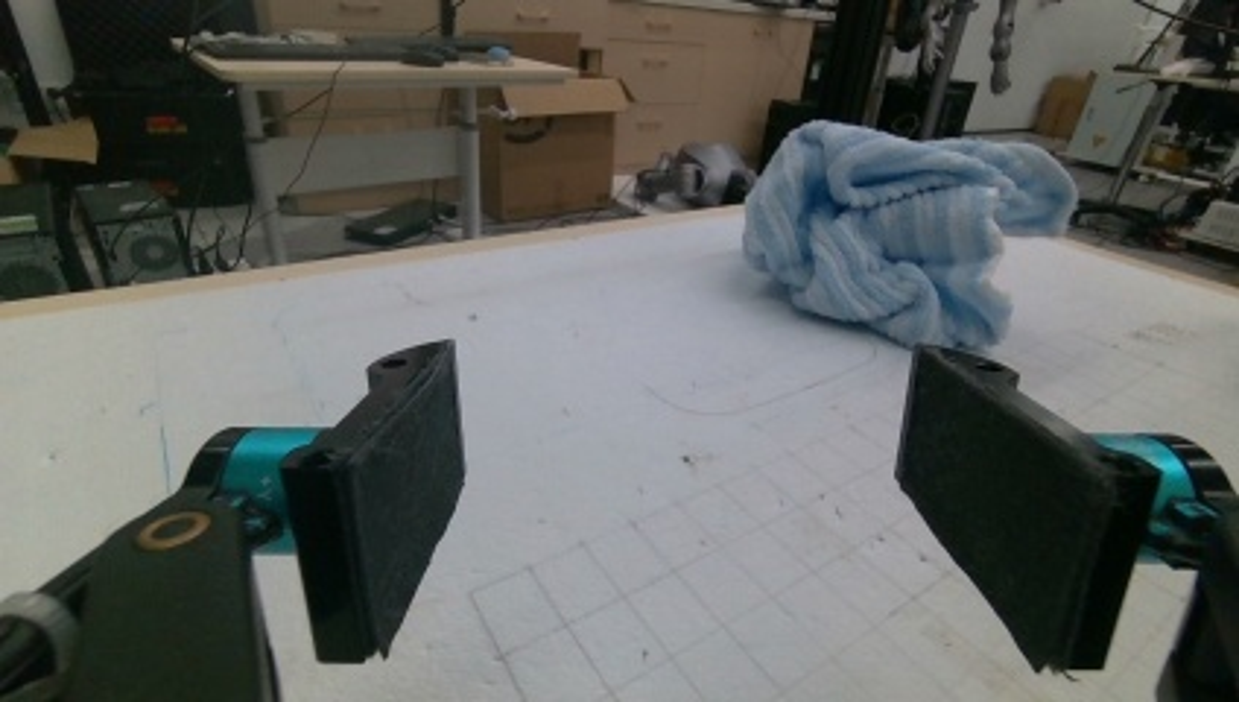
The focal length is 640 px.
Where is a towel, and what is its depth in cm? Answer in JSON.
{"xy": [883, 235], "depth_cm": 35.8}
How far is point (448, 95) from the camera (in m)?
2.02
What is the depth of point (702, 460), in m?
0.25
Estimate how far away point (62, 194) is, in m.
1.38
